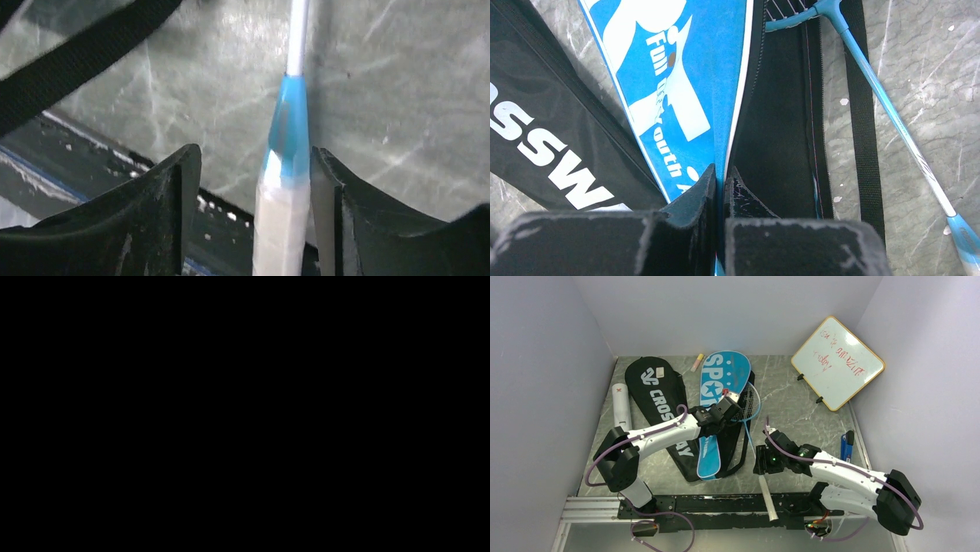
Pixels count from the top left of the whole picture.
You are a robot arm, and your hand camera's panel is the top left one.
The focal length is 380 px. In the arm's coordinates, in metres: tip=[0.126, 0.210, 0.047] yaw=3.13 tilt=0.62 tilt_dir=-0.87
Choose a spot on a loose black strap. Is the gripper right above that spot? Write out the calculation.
Loose black strap: at (113, 49)
Spot straight below the gripper: (275, 134)
Offset right in the image ≈ -0.061 m
Offset up in the image ≈ 0.037 m
Image right, in the arm's axes = (cos(yaw), sin(yaw)) = (cos(3.13), sin(3.13)) = (-1.000, 0.012)
Image up, in the arm's axes = (-sin(yaw), cos(yaw)) = (-0.012, -1.000)
Move = offset right · image right + offset up · image up = -0.061 · (-1.000, 0.012) + 0.037 · (-0.012, -1.000) = (0.061, -0.038) m
Goal = tip + move = (0.126, 0.210) + (0.061, -0.038) = (0.187, 0.172) m
Length of the move = √(0.061² + (-0.038)²) = 0.072 m
Lined up (within 0.02 m)? 0.072 ≥ 0.02, so no
